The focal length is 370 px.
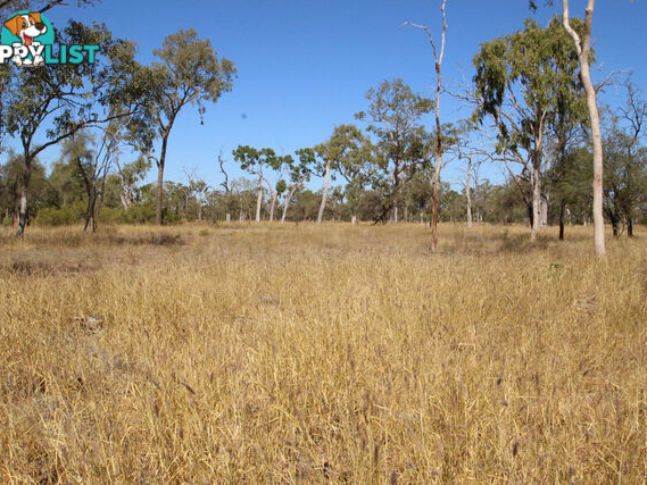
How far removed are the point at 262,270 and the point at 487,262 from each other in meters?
4.83

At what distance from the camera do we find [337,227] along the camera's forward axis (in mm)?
29781

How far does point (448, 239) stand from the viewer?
18.6 m

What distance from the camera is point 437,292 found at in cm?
459

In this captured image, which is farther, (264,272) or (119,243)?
(119,243)

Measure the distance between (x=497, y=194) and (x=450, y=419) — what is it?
65.1 meters

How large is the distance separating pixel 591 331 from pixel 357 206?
40.5 m

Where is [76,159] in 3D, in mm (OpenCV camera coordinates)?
(-16100, -5400, 23543)

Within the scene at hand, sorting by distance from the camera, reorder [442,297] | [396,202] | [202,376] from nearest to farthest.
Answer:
[202,376], [442,297], [396,202]

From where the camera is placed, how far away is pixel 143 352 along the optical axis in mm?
2774

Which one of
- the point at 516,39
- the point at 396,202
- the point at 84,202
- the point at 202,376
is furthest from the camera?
the point at 396,202

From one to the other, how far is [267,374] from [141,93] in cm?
1670

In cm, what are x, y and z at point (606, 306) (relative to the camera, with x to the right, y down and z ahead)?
(306, 69, 408)

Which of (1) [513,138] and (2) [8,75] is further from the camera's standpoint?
(1) [513,138]

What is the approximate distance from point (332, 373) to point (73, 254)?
458 inches

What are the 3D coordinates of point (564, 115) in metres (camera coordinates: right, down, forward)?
(12.19, -6.44, 19.04)

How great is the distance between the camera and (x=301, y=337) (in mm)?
2853

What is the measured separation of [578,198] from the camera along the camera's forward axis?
1787 centimetres

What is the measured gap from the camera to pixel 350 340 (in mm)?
2847

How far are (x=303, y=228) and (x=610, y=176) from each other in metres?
18.1

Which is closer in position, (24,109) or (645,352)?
(645,352)

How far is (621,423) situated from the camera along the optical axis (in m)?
1.73

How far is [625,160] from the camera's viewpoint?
1711 centimetres
